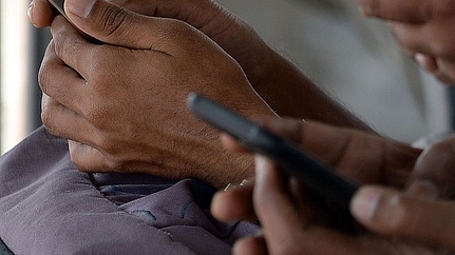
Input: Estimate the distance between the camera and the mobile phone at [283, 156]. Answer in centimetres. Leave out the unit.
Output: 72.2
